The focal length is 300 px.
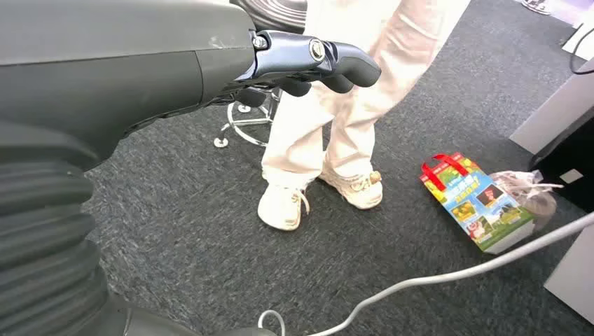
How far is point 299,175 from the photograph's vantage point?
0.77m
